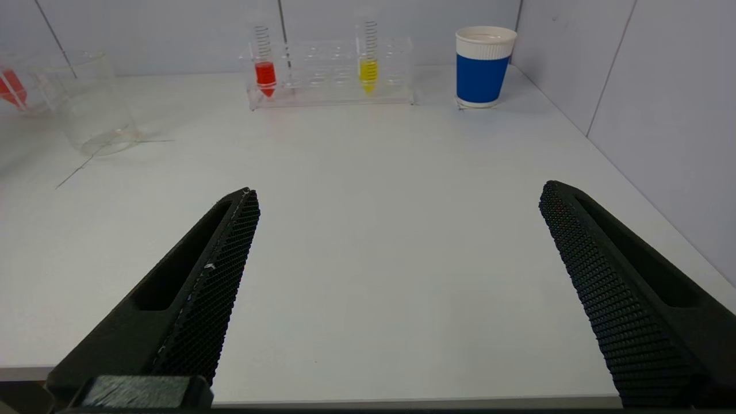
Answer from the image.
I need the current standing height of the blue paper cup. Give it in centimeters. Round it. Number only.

9

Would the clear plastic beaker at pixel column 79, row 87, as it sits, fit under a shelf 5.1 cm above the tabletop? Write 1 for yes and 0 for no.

0

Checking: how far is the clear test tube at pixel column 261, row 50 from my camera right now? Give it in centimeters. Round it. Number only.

51

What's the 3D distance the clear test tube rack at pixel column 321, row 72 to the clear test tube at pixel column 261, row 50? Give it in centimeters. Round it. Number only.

13

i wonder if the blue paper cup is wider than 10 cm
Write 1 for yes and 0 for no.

0

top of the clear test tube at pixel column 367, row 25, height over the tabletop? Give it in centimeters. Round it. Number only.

9

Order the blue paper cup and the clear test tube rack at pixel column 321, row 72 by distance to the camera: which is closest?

blue paper cup

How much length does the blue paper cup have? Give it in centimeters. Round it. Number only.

11

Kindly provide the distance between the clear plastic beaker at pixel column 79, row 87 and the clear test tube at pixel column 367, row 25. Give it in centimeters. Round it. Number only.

38

